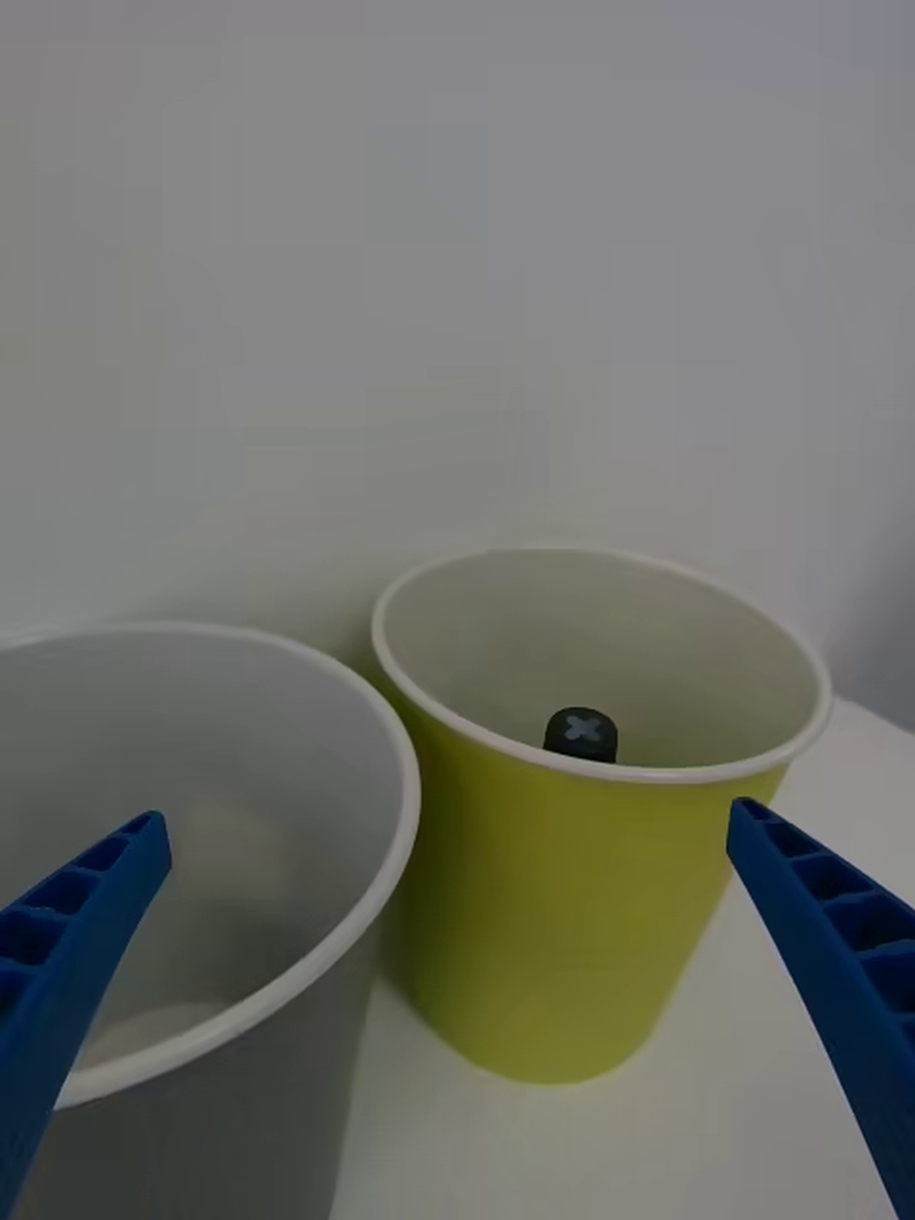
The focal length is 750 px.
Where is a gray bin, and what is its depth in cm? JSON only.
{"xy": [191, 898], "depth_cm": 35.4}
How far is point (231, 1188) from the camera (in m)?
0.220
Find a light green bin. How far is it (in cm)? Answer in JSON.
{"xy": [572, 954], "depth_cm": 32.5}
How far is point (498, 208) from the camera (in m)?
0.349
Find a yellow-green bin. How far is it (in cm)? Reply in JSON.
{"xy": [572, 915], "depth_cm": 31.1}
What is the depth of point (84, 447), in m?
0.287
